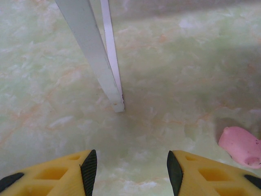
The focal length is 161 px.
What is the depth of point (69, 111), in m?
0.20
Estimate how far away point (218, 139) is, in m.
0.18
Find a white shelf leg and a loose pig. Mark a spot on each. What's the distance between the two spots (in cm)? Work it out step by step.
White shelf leg: pixel (100, 65), depth ≈ 9.7 cm
Loose pig: pixel (240, 146), depth ≈ 15.7 cm
Offset across the image ≈ 14.4 cm
Depth offset = 15.7 - 9.7 = 6.0 cm
Distance = sqrt(offset across the image^2 + depth offset^2) = sqrt(14.4^2 + 6.0^2) = 15.6 cm
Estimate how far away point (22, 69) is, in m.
0.22
